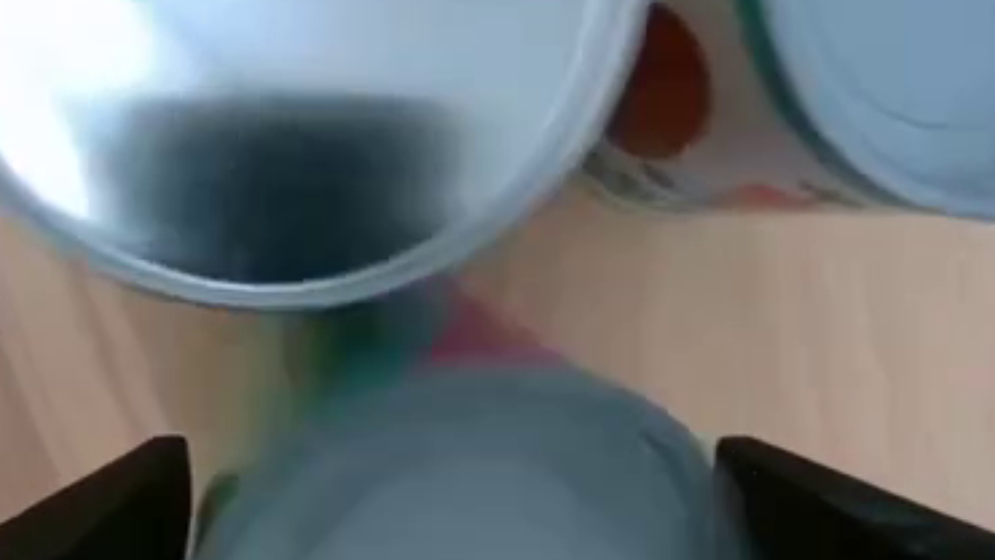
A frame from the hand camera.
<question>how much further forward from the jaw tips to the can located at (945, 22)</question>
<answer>0.3 inches</answer>
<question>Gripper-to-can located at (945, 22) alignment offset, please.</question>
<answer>2.1 inches to the right and 2.1 inches up</answer>
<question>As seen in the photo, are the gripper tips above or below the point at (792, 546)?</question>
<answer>above</answer>
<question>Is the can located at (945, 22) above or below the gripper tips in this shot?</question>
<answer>above</answer>
